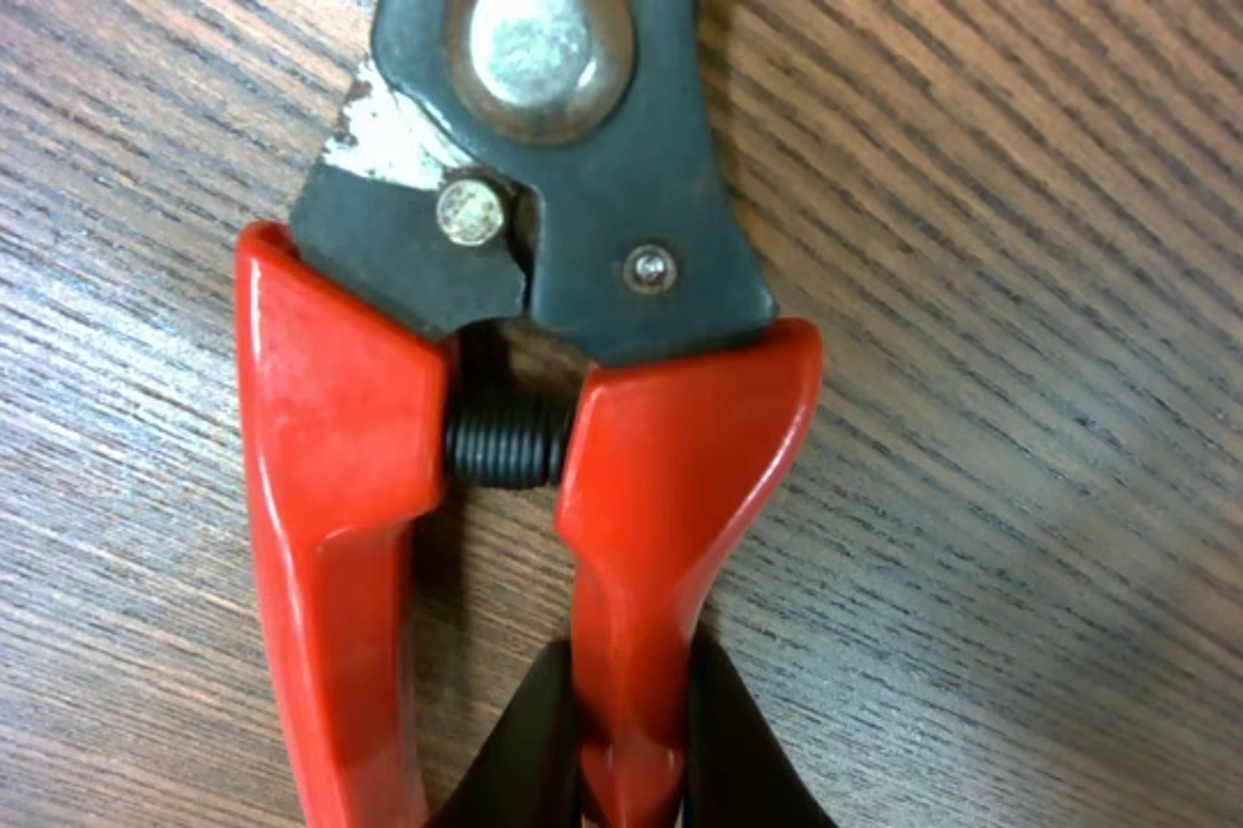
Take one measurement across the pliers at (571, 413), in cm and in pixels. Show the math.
True size: about 5.2 cm
Endpoints: (243, 417), (814, 411)
Size in pixels = sqrt((814 - 243)^2 + (417 - 411)^2) = 571 px
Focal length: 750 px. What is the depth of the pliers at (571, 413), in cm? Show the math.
Distance from the camera = focal length * true size / size in pixels = 750 * 5.2 / 571 = 6.8 cm
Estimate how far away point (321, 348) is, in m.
0.065
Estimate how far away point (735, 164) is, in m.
0.072
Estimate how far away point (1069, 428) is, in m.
0.085
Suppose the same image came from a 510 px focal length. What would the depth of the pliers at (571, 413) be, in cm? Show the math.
Distance from the camera = focal length * true size / size in pixels = 510 * 5.2 / 571 = 4.6 cm
